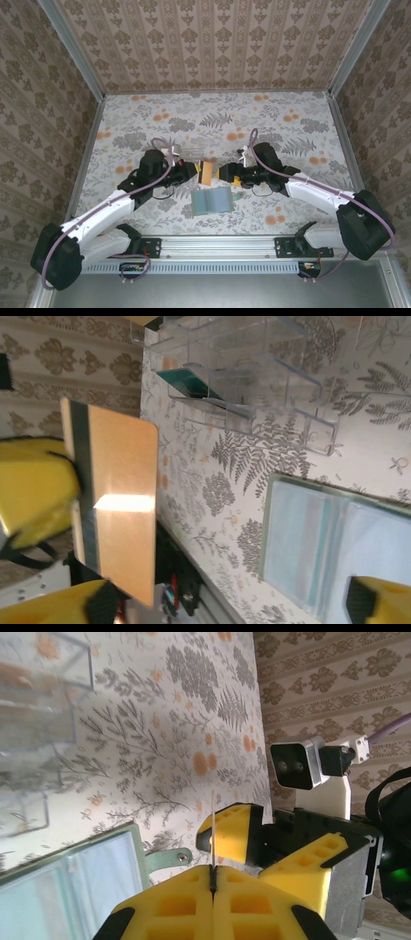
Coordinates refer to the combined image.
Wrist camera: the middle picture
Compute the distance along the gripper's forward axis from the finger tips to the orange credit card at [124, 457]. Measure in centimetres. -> 2.6cm
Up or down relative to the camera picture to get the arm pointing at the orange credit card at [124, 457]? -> up
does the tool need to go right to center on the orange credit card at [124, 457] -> no
